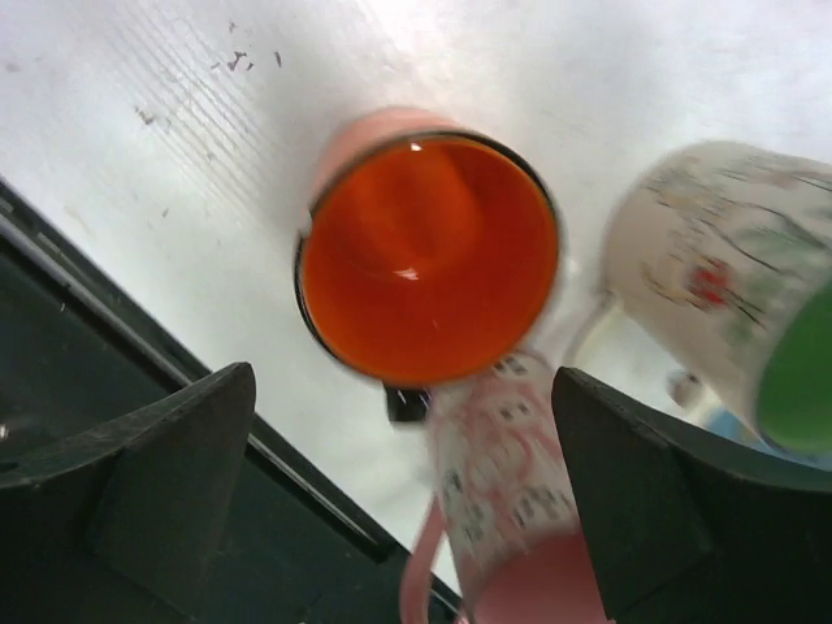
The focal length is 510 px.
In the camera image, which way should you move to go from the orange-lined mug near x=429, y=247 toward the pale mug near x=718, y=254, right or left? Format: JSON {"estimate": "right"}
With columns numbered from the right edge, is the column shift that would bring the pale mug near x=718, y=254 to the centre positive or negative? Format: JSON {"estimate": "positive"}
